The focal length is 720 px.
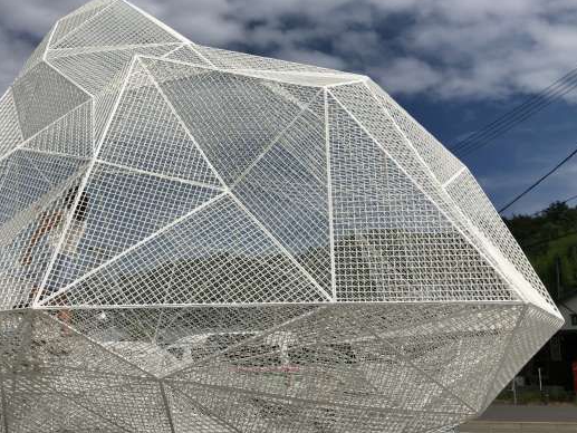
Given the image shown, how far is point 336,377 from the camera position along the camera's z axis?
21.9 ft

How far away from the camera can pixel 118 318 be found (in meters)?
6.09

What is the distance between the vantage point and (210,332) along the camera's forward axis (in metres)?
6.25

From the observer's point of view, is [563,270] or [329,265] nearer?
[329,265]

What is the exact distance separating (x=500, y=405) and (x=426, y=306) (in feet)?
73.7

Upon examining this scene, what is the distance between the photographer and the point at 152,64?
8.44 metres

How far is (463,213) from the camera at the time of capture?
24.4 ft

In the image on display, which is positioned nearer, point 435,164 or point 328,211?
point 328,211

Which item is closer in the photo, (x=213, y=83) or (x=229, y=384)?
(x=229, y=384)

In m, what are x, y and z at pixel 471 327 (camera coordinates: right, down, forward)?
(1.68, 1.03, 6.81)

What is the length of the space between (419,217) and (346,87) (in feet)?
6.60

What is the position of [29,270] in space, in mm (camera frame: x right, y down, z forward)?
(-2267, 474, 6138)

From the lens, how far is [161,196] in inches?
272

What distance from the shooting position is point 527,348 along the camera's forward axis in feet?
26.6

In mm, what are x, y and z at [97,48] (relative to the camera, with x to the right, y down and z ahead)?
(-2540, -2239, 9429)

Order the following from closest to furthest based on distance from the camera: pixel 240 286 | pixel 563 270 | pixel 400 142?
pixel 240 286, pixel 400 142, pixel 563 270

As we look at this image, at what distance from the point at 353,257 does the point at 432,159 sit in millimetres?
2746

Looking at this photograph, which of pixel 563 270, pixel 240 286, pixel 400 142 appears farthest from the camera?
pixel 563 270

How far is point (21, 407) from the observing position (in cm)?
720

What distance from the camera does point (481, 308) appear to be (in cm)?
630

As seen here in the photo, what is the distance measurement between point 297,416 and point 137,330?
6.40 ft

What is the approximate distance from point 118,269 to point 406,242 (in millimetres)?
2591

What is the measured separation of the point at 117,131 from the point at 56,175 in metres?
0.79
